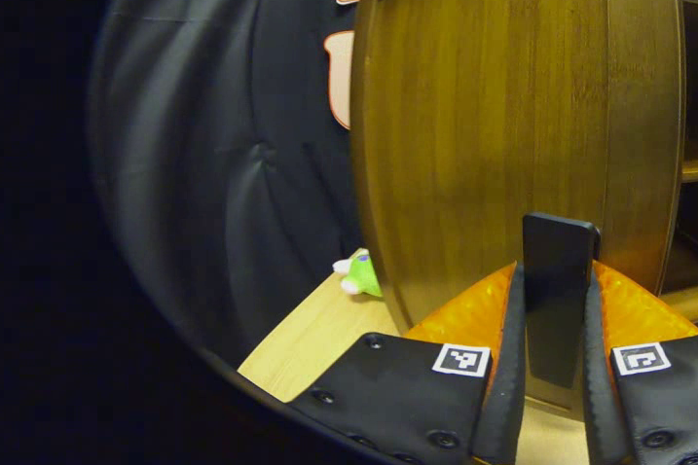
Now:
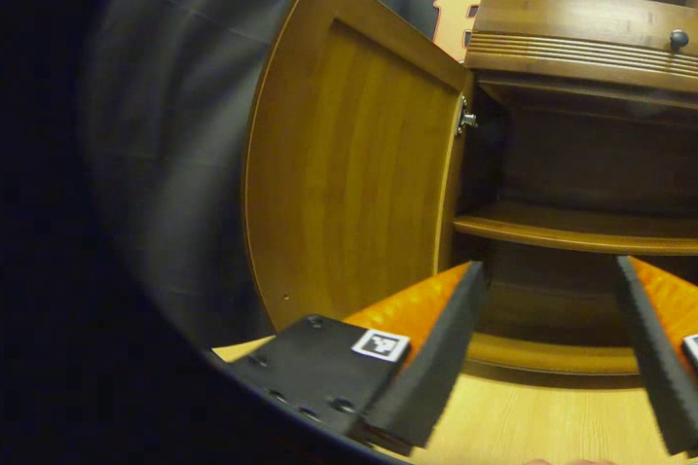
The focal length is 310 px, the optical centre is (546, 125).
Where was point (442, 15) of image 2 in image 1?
out of view
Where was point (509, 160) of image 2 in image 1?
hidden
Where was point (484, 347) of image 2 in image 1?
hidden
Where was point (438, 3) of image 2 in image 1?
out of view
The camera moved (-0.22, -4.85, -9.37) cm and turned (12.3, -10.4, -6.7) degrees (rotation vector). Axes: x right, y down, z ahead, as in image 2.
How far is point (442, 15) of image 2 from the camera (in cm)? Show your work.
In image 1: out of view, so can't triangulate
Depth ≈ 98.2 cm
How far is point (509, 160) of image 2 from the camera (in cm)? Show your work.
In image 1: hidden, so can't triangulate
Depth ≈ 71.1 cm
